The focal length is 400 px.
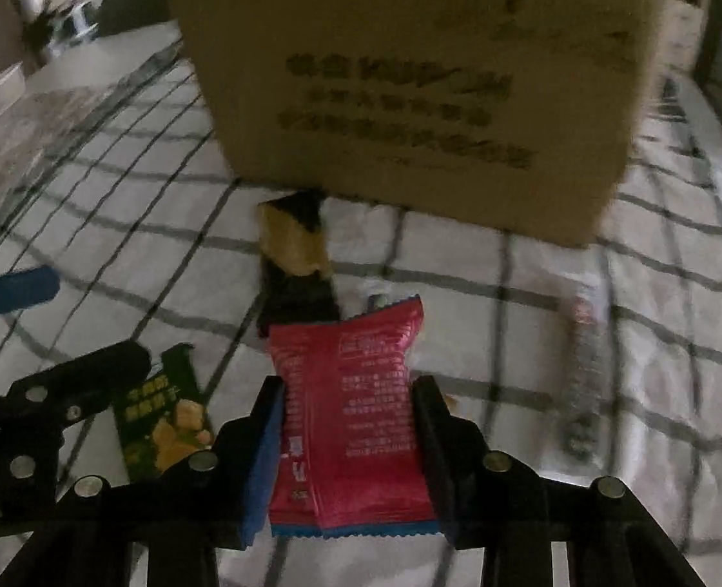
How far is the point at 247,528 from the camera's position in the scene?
0.064 metres

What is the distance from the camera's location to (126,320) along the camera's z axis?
193 mm

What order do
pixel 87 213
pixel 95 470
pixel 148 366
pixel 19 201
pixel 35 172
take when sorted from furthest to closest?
pixel 35 172 → pixel 19 201 → pixel 87 213 → pixel 95 470 → pixel 148 366

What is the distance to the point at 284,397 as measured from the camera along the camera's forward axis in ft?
0.373

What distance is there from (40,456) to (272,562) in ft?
0.313

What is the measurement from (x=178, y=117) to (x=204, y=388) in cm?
27.9

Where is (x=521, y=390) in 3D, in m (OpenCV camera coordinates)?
(0.068, 0.041, 0.156)

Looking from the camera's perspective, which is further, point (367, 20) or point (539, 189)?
point (539, 189)

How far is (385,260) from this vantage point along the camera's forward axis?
20.1cm

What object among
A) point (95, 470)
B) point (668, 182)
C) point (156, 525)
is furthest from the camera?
point (668, 182)

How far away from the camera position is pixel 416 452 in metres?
0.102

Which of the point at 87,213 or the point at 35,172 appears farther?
the point at 35,172

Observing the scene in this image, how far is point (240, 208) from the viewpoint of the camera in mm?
235

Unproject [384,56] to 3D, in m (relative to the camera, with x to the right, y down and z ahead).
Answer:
(0.010, -0.097, 0.143)

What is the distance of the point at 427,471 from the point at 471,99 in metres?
0.139

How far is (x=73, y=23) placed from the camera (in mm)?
1299

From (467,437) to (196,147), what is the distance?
0.966 feet

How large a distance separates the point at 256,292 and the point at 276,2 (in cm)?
13.9

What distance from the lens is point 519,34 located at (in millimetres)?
114

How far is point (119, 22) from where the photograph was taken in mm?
691

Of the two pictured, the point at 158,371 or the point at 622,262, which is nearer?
the point at 158,371

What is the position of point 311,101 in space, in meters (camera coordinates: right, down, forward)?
(-0.024, -0.093, 0.177)

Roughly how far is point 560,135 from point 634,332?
0.325 ft
